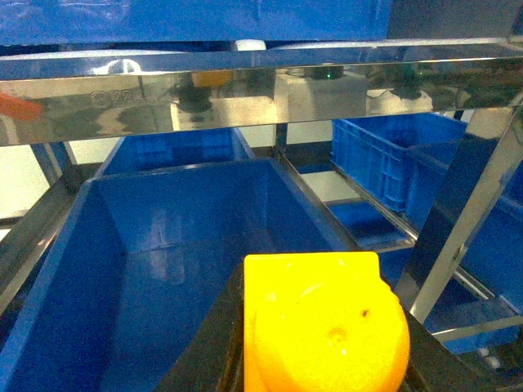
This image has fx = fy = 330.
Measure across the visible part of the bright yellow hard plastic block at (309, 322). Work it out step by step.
Real span: about 3.4 cm
Opposite edges: (244, 322), (405, 322)
Span in the image = 405 - 244 = 161 px
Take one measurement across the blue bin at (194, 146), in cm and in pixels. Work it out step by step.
Real span: about 32.5 cm
Opposite edges: (108, 156), (245, 141)
Span in the image = sqrt((245 - 108)^2 + (156 - 141)^2) = 138 px
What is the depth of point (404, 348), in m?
0.064
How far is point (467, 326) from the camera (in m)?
0.523
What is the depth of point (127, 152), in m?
0.905
